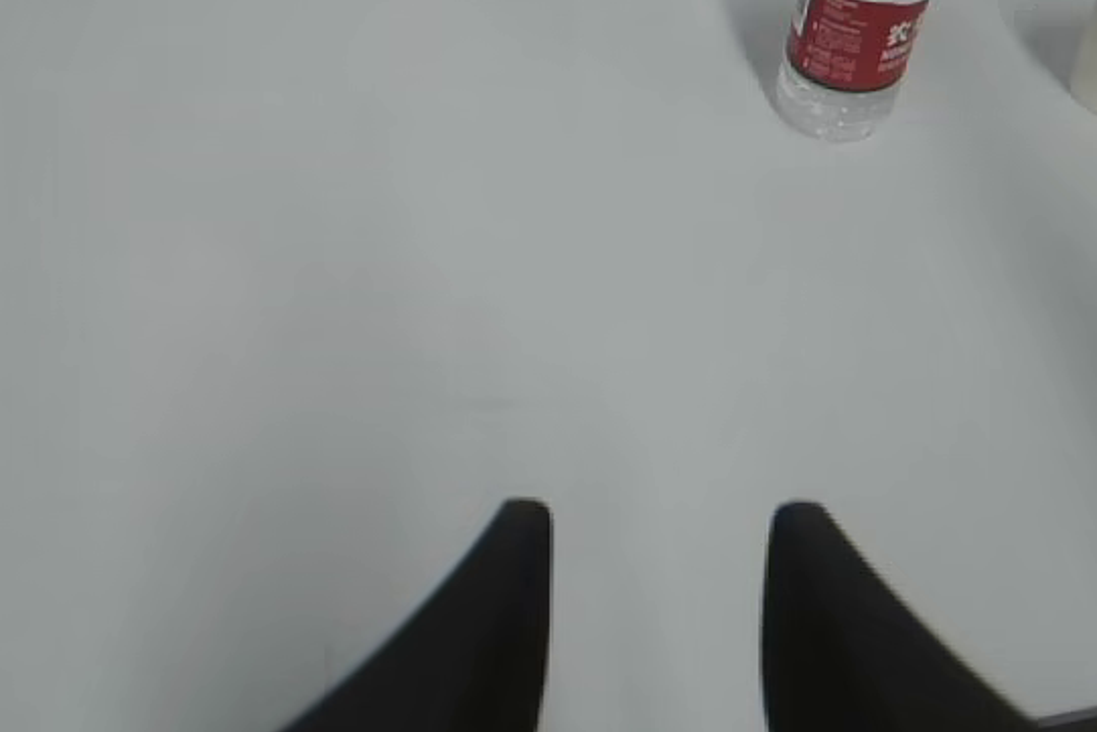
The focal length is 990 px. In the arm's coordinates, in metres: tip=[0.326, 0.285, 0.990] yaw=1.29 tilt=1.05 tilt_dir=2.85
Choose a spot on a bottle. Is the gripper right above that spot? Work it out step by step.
Bottle: at (862, 3)
Where the gripper would land: below the image
Error right in the image ≈ 0.092 m
Error up in the image ≈ 0.325 m
Image right, in the arm's axes = (cos(yaw), sin(yaw)) = (cos(1.29), sin(1.29)) = (0.277, 0.961)
Image up, in the arm's axes = (-sin(yaw), cos(yaw)) = (-0.961, 0.277)
Move = error right * image right + error up * image up = 0.092 * (0.277, 0.961) + 0.325 * (-0.961, 0.277) = (-0.287, 0.178) m
Target = tip + move = (0.326, 0.285) + (-0.287, 0.178) = (0.039, 0.463) m
Length of the move = sqrt((-0.287)^2 + 0.178^2) = 0.338 m
Lined up (within 0.02 m)? 0.338 >= 0.02, so no
